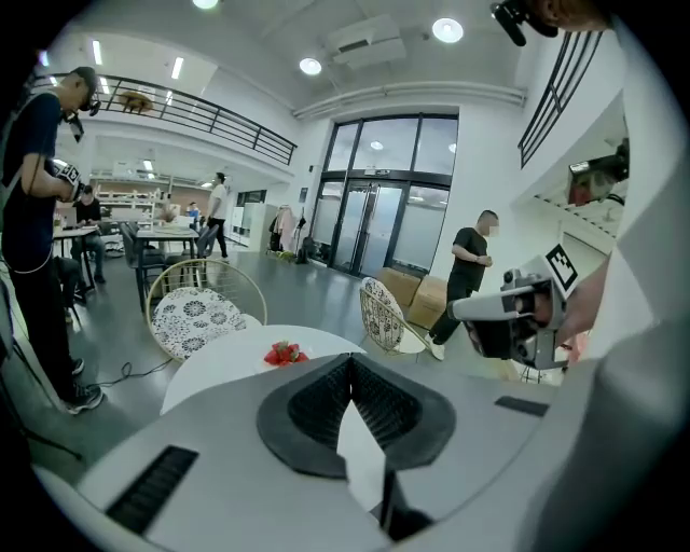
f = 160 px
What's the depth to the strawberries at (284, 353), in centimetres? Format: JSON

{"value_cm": 34.5}

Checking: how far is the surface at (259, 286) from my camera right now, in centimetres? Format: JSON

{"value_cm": 246.2}

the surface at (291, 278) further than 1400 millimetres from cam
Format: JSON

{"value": true}

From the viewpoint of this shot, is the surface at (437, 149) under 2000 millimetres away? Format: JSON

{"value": false}

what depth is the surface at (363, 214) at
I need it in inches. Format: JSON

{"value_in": 151.7}

